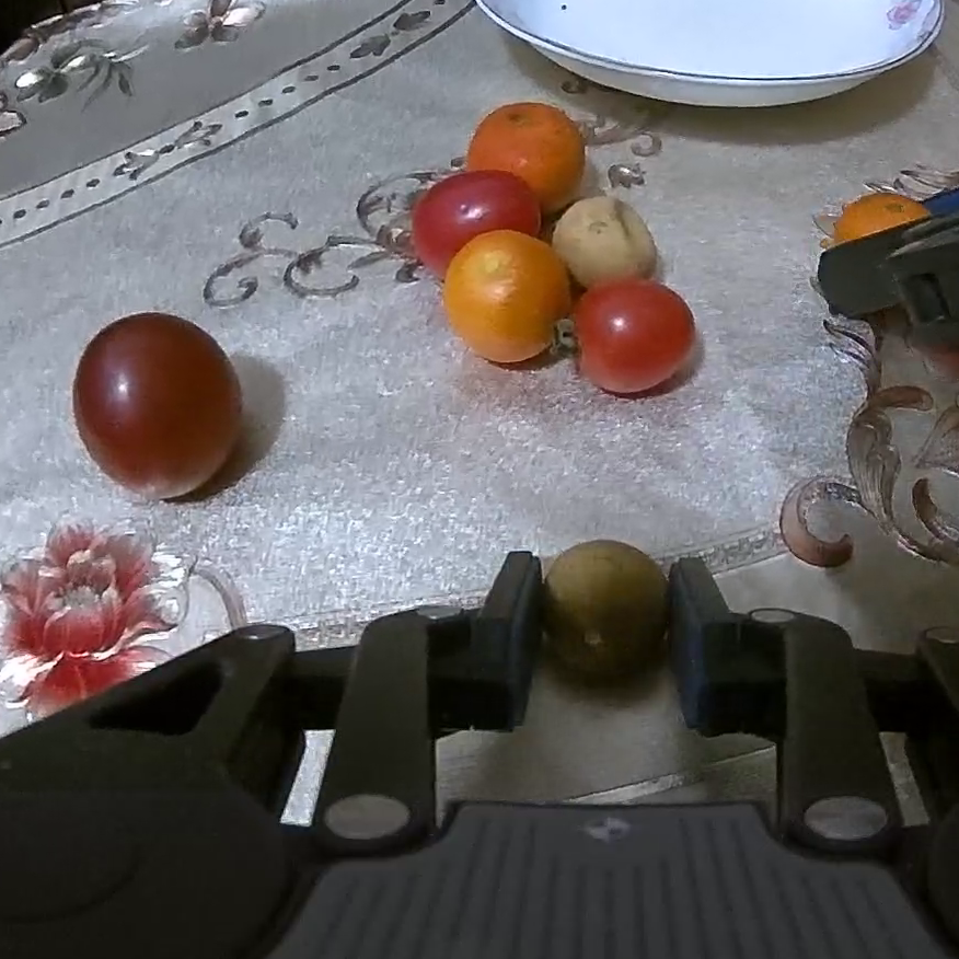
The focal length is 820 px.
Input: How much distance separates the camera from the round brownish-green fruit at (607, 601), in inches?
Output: 5 in or so.
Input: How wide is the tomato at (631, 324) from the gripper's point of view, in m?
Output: It measures about 0.03 m.
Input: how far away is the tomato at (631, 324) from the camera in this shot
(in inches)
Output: I'd say 7 in.
